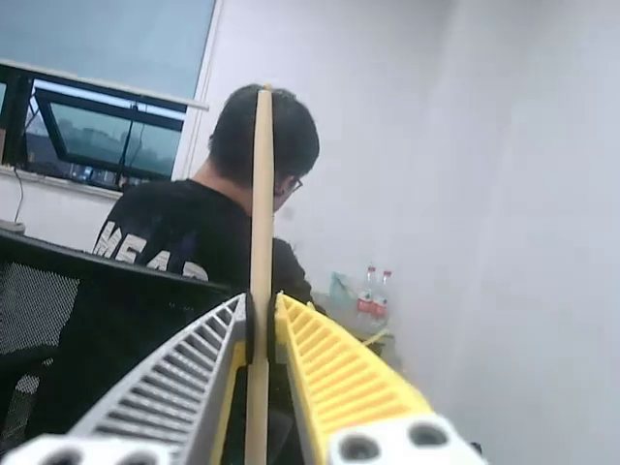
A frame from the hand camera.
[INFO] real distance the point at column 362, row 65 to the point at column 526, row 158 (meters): 0.9
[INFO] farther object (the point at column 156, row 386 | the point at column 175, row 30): point at column 175, row 30
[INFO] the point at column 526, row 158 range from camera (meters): 1.6
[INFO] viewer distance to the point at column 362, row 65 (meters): 2.1
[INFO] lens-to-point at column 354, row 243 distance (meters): 2.1
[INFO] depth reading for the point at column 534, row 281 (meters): 1.4
